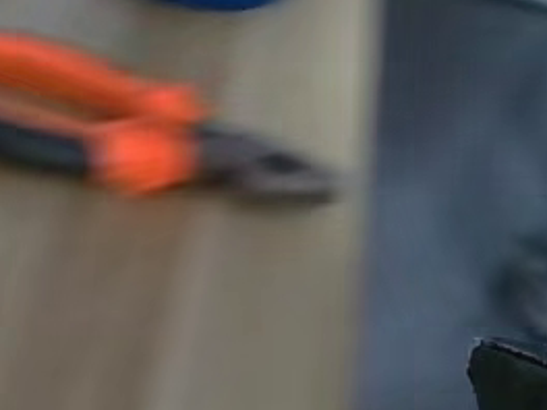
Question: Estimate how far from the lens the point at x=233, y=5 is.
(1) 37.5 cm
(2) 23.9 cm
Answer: 1

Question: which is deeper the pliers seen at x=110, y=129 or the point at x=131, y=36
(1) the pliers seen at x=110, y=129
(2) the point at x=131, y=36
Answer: 2

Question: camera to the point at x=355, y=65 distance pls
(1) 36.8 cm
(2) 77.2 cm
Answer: 1

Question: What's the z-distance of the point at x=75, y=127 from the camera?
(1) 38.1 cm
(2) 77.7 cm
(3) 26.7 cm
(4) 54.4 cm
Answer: 3

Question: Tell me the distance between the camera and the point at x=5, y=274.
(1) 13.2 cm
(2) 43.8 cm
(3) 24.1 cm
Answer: 3

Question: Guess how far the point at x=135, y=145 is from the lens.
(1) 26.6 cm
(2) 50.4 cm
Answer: 1

